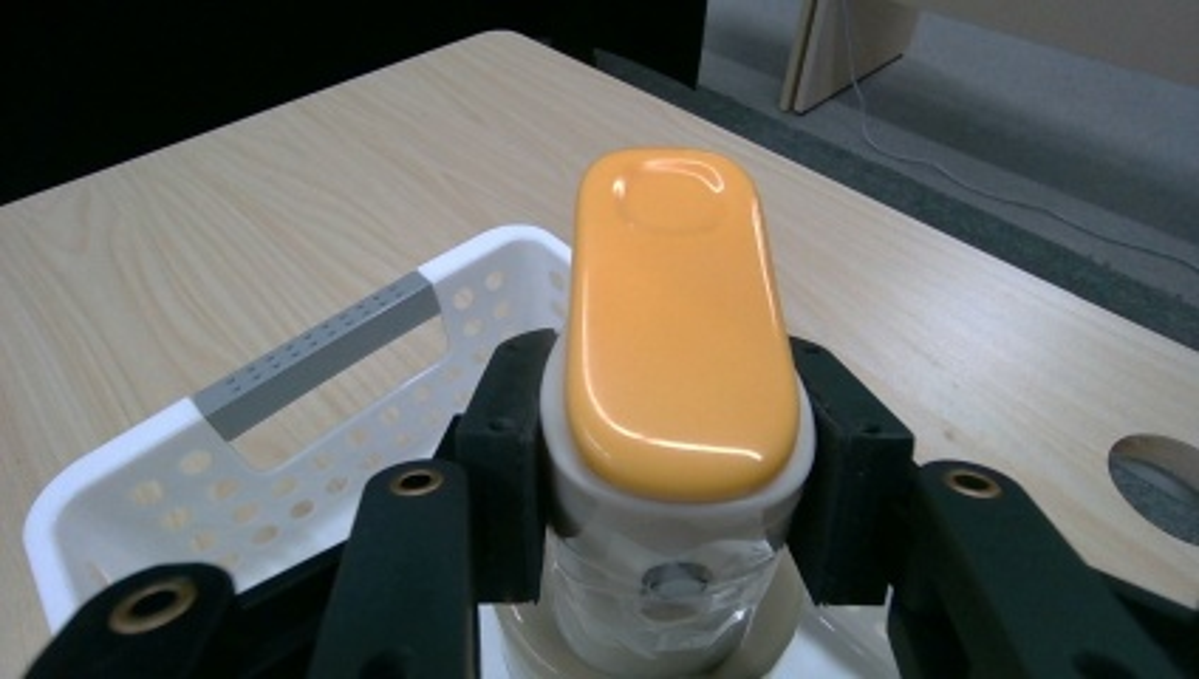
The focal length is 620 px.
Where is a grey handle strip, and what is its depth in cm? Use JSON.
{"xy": [272, 380], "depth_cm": 18.7}
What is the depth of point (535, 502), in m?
0.073
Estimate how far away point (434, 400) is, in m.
0.241
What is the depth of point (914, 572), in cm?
6.8
